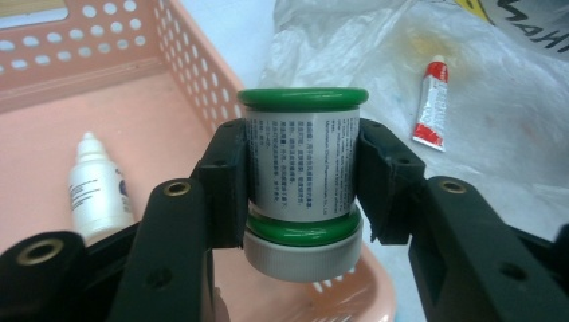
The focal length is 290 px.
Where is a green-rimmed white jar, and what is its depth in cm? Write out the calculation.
Location: (302, 234)
Opposite edges: (302, 89), (302, 281)
Span in the image = 281 - 89 = 192 px
True span ~ 5.8 cm
Depth = focal length * true span / span in the image = 290 * 5.8 / 192 = 8.8 cm
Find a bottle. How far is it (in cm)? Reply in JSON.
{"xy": [97, 188], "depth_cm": 17.2}
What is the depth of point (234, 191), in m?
0.079
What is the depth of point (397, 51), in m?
0.353
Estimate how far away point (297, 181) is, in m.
0.088
